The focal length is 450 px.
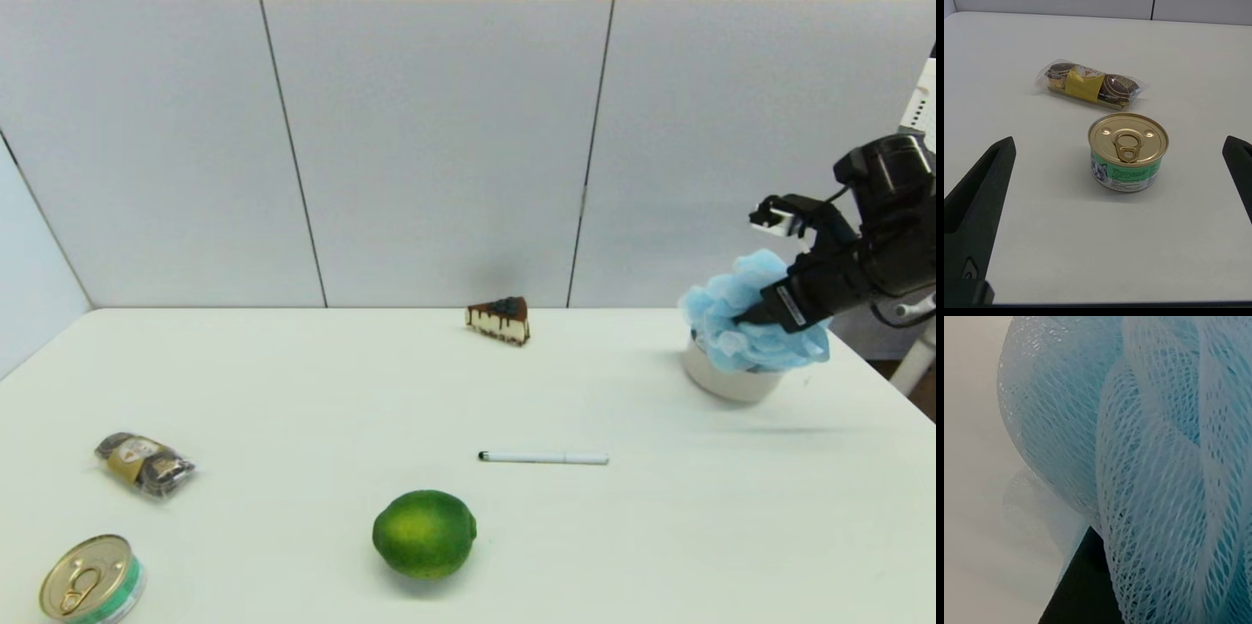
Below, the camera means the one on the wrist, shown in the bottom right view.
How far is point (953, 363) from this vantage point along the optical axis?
241 millimetres

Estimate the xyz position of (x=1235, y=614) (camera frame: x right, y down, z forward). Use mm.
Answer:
(22, 24, 72)

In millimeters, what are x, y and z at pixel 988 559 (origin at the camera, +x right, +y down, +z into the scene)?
(-52, 44, 243)

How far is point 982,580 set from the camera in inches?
9.60

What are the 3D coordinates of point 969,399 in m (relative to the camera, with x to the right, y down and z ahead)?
(-0.061, -0.035, 0.241)

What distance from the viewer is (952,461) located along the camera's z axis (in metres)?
0.243

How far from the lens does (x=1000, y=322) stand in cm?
23.9

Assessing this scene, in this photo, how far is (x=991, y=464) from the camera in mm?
242

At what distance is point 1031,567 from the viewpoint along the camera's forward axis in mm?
242

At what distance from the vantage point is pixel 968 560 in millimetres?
244

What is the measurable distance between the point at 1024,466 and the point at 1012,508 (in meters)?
0.022

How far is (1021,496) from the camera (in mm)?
241

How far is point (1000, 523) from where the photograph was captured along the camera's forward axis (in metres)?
0.242
